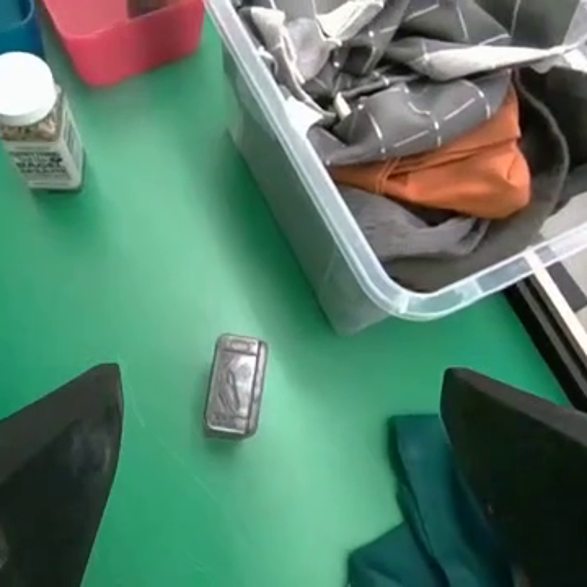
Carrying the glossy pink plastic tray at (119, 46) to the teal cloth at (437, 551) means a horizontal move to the right in the frame.
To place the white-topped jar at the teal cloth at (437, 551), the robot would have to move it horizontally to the right in the image.
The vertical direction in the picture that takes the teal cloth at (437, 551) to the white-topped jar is up.
